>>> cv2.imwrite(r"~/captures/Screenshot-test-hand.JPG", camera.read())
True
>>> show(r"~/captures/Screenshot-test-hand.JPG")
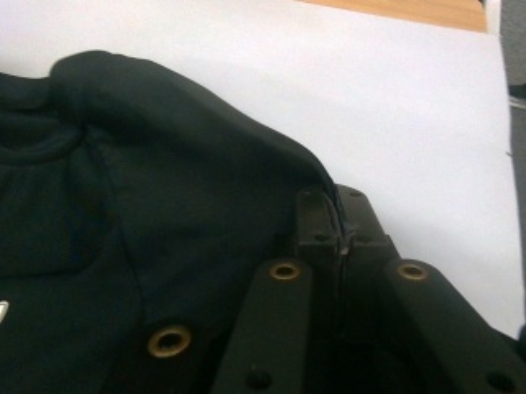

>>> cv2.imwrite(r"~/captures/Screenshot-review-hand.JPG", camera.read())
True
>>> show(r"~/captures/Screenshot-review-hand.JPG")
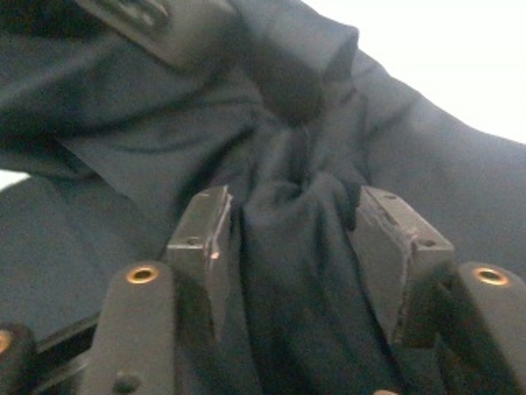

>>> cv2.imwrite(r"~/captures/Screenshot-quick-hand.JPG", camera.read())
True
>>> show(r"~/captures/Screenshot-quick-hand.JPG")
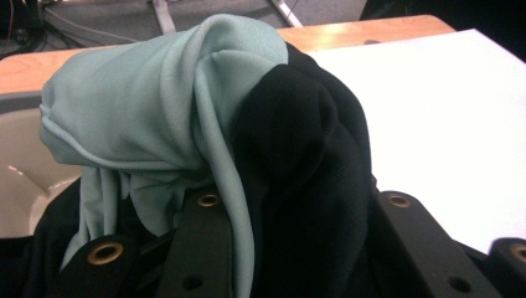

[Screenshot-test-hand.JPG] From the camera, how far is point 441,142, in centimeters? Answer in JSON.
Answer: {"estimate_cm": 21.8}
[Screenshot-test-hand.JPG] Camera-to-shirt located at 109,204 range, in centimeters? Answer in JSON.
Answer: {"estimate_cm": 17.5}
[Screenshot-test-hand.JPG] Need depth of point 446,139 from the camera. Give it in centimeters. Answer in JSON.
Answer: {"estimate_cm": 21.9}
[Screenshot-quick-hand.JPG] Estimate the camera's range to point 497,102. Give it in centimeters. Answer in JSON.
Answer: {"estimate_cm": 40.6}
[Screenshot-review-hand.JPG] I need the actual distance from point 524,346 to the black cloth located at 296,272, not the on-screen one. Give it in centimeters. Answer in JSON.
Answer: {"estimate_cm": 5.4}
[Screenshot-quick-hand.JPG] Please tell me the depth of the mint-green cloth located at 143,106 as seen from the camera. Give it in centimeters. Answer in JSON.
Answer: {"estimate_cm": 7.7}
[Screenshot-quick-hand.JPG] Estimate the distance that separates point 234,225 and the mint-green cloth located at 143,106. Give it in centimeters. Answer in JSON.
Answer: {"estimate_cm": 4.3}
